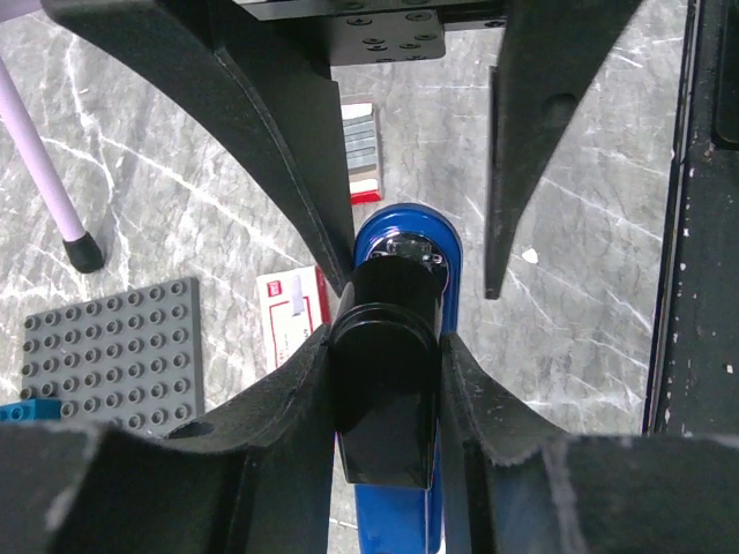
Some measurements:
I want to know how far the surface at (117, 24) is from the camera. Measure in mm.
roughly 88 millimetres
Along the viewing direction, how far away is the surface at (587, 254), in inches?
roughly 11 inches
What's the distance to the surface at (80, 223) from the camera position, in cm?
roughly 36 centimetres
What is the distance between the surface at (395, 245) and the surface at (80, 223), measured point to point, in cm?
roughly 28 centimetres
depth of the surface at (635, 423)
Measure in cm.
roughly 25 centimetres
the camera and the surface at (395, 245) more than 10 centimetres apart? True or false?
true
